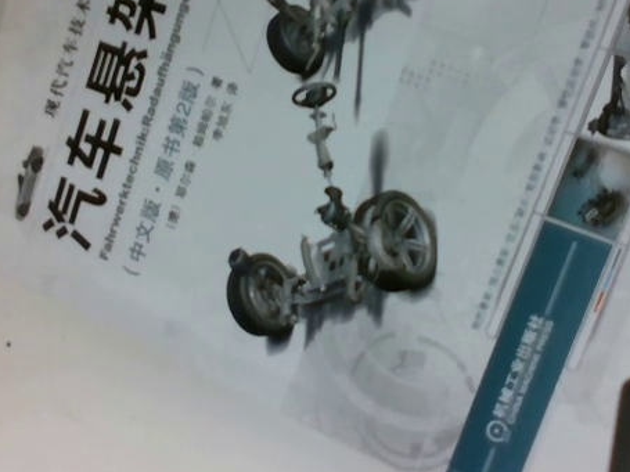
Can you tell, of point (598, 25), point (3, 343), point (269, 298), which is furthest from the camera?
point (3, 343)

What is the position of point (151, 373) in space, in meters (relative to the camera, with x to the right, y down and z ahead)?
(-0.073, 0.061, 0.381)

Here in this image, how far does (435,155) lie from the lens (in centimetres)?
26.5

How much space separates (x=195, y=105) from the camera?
0.29 metres

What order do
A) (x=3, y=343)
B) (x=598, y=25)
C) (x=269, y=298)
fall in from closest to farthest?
(x=598, y=25)
(x=269, y=298)
(x=3, y=343)

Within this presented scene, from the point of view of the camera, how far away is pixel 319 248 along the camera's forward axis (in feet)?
0.92

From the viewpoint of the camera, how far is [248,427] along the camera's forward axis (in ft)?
1.20

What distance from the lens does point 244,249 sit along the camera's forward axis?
0.29 metres

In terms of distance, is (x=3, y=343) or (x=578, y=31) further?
(x=3, y=343)

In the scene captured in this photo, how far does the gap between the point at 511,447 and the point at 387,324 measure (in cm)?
5.4

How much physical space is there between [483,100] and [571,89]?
0.03 meters

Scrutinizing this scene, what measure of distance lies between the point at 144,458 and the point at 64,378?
0.05m

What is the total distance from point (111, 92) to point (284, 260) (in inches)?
3.55

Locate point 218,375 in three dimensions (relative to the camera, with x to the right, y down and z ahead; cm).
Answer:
(-3.4, 4.9, 30.0)

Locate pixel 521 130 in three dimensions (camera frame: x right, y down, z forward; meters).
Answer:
(0.063, -0.032, 0.254)

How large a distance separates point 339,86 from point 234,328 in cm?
9.2

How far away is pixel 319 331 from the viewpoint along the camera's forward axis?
283mm

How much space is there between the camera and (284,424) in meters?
0.36

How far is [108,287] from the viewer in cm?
31.3

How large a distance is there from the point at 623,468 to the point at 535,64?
0.16m

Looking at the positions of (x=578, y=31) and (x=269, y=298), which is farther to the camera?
(x=269, y=298)

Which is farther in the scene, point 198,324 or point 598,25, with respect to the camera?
point 198,324

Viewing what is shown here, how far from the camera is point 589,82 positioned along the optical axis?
9.67 inches
